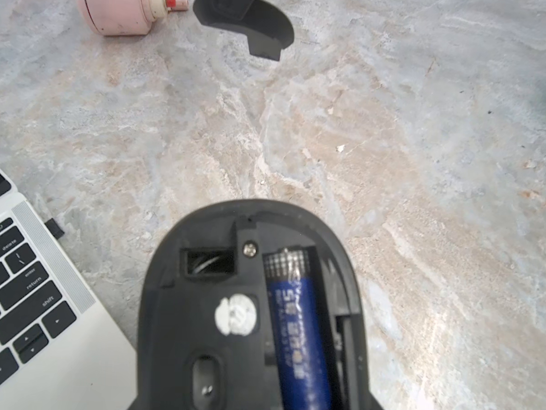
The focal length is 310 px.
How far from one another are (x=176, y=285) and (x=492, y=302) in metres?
0.22

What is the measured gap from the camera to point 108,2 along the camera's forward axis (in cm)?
31.1

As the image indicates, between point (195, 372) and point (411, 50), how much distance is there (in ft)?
1.23

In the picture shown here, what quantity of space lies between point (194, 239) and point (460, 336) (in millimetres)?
190

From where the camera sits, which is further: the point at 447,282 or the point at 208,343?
the point at 447,282

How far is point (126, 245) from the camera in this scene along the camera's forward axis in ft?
0.72

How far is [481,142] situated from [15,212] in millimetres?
381

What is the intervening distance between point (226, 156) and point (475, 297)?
8.10 inches

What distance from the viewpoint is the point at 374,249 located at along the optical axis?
22.3cm

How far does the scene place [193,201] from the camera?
24.0cm

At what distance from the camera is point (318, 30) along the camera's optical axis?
364 millimetres

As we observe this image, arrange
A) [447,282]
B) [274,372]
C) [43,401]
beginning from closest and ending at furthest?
[274,372] → [43,401] → [447,282]

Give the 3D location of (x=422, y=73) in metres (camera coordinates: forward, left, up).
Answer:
(0.327, -0.149, 0.123)

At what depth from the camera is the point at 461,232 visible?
0.23m

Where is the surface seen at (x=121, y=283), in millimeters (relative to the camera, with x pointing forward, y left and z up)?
(204, 105, -51)

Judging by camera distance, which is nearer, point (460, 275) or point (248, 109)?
point (460, 275)

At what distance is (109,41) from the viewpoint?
348 mm

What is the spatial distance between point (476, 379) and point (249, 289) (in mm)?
181

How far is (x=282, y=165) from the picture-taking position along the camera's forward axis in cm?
26.2

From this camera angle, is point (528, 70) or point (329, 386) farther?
point (528, 70)

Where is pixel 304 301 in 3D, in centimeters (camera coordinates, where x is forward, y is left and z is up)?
(7.5, -0.7, -2.2)

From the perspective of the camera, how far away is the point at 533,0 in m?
0.40

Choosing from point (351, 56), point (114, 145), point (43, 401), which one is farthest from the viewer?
point (351, 56)
